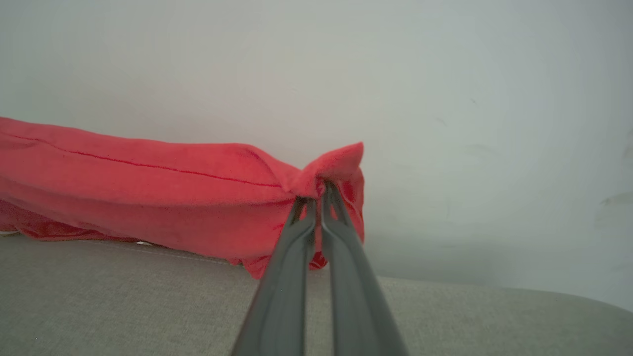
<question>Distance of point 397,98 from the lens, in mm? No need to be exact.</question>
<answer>244 mm</answer>
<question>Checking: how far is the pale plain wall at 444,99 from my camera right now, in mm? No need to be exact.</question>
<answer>238 mm</answer>
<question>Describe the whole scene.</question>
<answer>A piece of red fabric stretches from the left edge to the middle of the view, where the dark gripper's tips meet it. It lies above a grey-beige, fabric-like surface. Behind everything is a pale, plain wall with a few faint marks.</answer>
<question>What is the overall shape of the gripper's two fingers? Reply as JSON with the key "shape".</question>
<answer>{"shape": "long and tapered"}</answer>
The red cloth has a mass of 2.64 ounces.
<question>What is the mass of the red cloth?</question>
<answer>The red cloth has a mass of 2.64 ounces.</answer>
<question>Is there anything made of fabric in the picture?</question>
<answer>Yes, there is fabric in the picture.</answer>
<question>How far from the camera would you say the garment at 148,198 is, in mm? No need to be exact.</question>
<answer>149 mm</answer>
